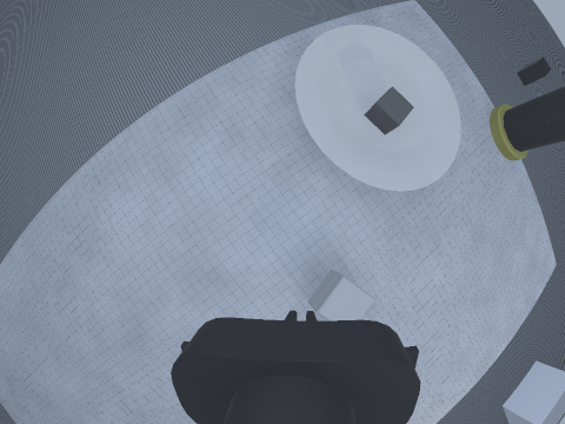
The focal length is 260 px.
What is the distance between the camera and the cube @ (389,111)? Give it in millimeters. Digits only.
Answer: 229
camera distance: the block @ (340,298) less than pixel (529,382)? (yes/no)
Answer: yes
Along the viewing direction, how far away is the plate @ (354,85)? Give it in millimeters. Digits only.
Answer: 260
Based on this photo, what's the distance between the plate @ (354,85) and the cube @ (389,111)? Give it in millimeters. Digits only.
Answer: 57
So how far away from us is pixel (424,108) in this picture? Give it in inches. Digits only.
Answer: 10.6
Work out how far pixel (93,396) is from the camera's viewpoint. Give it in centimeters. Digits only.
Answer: 21.0
